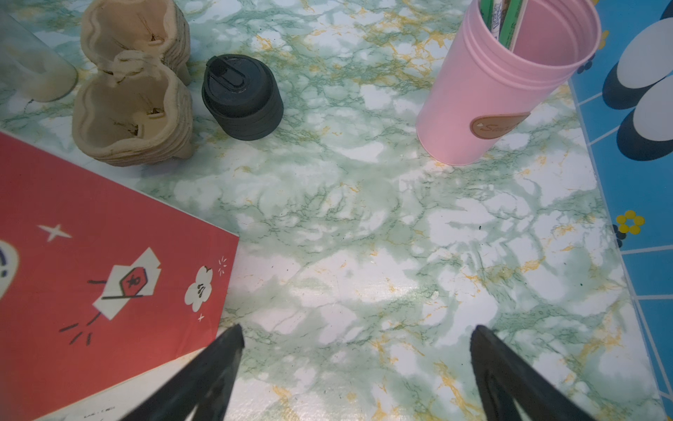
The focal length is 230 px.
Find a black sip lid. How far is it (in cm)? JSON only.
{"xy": [239, 91], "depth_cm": 27.4}
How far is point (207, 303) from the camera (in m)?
0.224
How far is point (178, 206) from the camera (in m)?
0.288
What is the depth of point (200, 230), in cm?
20.2
